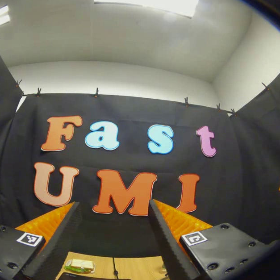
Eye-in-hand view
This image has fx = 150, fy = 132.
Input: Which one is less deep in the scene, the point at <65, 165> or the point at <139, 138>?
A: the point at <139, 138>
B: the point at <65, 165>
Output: B
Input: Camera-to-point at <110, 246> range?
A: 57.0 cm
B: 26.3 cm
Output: A
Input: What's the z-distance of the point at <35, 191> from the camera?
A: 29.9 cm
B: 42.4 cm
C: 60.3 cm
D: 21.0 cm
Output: C
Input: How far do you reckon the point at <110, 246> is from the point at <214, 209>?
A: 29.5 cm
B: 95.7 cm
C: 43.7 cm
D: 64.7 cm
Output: D
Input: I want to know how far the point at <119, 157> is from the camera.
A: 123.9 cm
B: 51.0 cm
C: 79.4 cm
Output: C
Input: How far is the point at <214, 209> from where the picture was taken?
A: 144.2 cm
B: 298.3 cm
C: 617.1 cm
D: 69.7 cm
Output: D
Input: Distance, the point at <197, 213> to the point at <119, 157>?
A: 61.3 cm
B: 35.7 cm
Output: A
